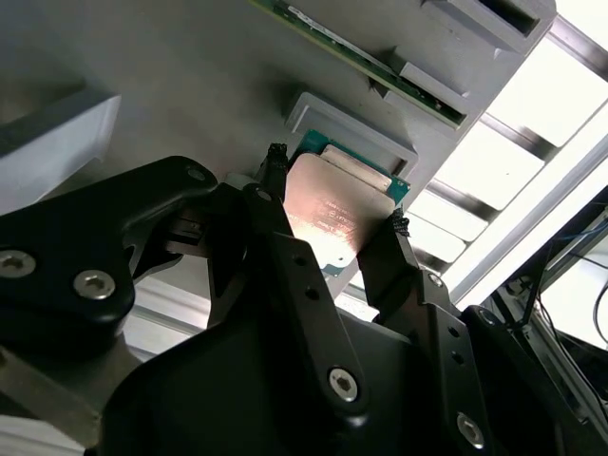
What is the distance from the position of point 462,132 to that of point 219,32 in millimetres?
109

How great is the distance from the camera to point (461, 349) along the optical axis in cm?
8.7

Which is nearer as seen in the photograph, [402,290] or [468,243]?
[402,290]

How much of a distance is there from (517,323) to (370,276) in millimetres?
964

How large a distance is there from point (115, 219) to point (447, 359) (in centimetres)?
7.7

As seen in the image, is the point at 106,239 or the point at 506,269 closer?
the point at 106,239

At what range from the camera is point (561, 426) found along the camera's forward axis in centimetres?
7.9

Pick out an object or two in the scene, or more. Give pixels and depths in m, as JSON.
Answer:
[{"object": "cpu", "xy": [332, 213], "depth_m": 0.145}]

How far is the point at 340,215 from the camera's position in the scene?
0.15 metres

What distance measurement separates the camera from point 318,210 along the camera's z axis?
5.68 inches

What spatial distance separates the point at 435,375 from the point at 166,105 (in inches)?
5.81

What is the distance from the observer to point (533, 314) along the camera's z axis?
101.1cm

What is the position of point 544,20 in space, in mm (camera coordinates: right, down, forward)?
(80, -68, 123)

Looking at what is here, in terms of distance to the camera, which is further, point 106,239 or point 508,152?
point 508,152

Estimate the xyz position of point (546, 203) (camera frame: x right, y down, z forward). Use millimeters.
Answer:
(128, -12, 196)

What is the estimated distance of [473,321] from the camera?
10.6 centimetres

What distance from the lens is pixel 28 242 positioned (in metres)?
0.07

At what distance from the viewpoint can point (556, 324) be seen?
124.4 cm
